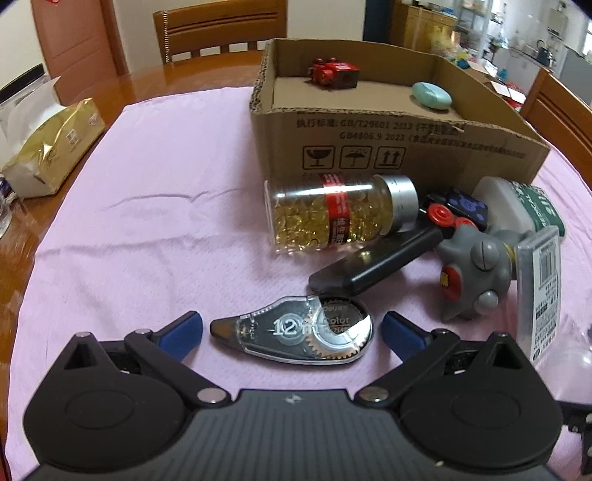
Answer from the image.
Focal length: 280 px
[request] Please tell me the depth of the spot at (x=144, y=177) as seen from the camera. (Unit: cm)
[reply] about 22.2 cm
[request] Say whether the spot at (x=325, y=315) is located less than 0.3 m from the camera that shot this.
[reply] yes
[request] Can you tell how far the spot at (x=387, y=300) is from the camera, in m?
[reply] about 0.155 m
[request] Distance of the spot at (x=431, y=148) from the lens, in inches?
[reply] about 6.2 in
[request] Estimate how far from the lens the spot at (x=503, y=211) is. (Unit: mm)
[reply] about 155 mm
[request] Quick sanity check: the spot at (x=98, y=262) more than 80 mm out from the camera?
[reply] yes
